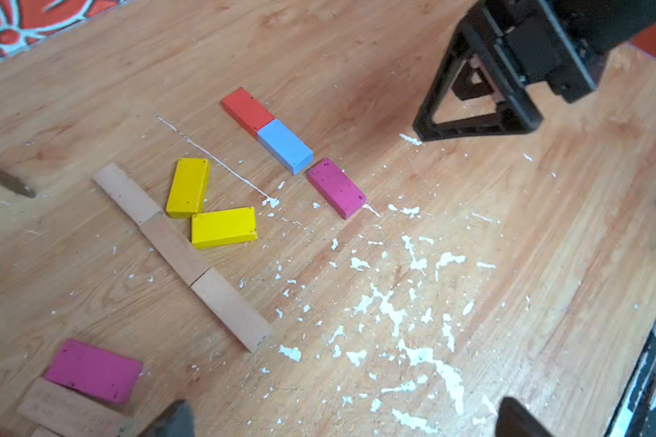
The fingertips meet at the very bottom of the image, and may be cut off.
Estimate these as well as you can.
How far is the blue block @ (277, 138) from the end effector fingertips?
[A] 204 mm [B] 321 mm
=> [B]
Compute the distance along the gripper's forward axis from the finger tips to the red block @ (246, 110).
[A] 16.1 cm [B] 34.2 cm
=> [B]
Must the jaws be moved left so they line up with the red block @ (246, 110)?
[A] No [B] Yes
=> [B]
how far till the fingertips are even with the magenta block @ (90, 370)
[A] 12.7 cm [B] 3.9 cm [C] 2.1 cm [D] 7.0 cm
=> [A]
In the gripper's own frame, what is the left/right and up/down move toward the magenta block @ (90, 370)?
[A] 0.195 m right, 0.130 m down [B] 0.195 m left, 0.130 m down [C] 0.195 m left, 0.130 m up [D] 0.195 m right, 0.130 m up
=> [B]
